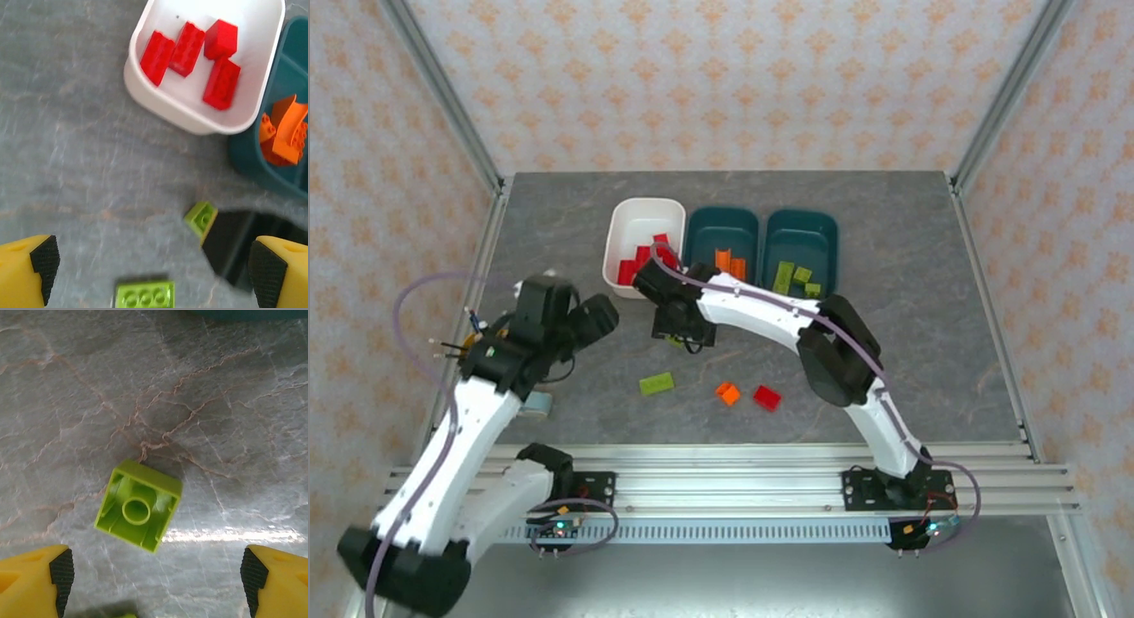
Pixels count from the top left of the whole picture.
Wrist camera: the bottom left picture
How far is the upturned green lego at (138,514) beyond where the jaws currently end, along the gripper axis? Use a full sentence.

To be level with the upturned green lego at (138,514), the gripper must still advance 25 mm.

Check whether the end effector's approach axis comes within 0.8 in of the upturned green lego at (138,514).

yes

